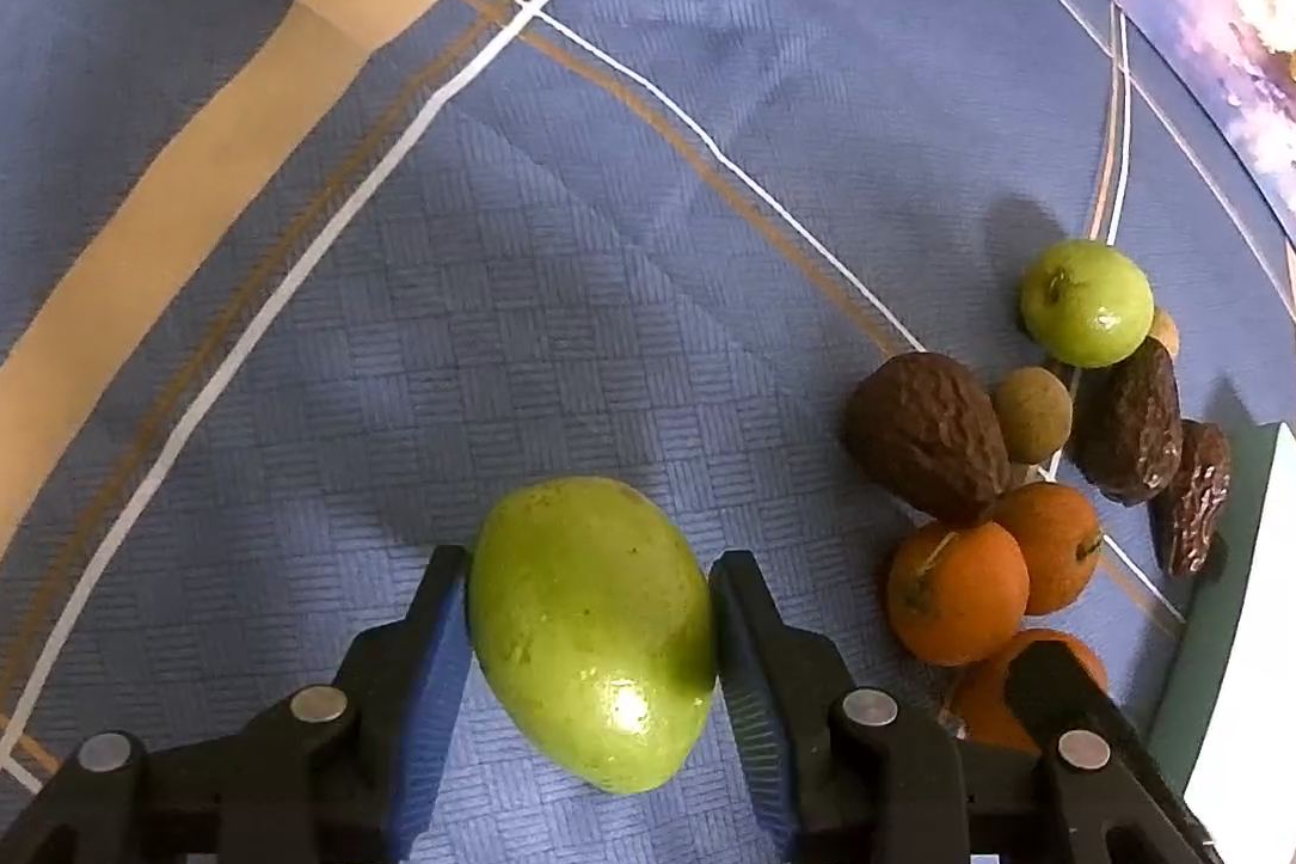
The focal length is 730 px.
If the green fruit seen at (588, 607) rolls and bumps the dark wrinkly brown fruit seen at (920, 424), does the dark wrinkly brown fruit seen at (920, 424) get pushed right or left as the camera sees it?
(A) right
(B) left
A
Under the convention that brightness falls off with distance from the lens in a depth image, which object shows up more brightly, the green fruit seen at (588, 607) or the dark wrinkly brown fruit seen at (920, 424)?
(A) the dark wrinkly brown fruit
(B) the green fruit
B
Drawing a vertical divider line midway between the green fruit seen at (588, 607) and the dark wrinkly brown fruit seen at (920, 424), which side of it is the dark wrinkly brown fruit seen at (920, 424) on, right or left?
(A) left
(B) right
B
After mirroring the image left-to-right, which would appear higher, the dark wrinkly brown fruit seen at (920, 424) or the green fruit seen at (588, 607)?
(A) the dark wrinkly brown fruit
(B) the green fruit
A
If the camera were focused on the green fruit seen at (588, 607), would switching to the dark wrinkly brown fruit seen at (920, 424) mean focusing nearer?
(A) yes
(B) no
B
